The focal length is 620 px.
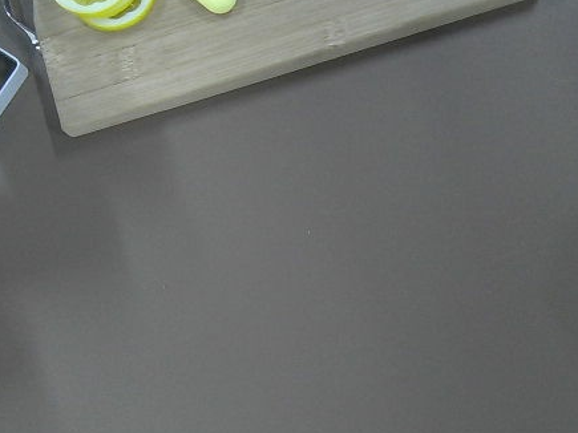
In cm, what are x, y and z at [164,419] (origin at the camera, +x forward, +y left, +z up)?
(38.0, 7.8, -12.7)

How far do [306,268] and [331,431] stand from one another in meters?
0.102

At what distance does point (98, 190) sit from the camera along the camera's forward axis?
0.405 m

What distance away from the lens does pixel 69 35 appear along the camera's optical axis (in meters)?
0.405

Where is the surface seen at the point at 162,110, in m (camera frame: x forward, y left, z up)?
(0.414, 0.084, 0.070)

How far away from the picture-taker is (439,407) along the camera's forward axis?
38.0cm

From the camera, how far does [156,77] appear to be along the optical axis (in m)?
0.401

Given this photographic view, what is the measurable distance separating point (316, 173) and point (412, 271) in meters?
0.088

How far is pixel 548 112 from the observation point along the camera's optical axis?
41.1 cm

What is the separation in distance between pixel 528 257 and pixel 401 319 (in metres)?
0.089

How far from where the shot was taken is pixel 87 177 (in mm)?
407

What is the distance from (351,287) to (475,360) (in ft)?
0.291

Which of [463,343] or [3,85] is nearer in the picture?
[463,343]

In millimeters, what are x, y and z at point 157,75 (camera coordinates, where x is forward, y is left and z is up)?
(401, 85, 91)

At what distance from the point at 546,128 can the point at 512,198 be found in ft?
0.171

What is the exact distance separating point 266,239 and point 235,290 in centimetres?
3.8

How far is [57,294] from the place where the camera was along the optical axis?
1.293ft

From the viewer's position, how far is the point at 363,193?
40.3 centimetres

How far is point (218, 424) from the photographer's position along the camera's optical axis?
1.244 ft

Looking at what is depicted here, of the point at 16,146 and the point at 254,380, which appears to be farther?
the point at 16,146

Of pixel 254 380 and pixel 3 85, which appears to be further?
pixel 3 85
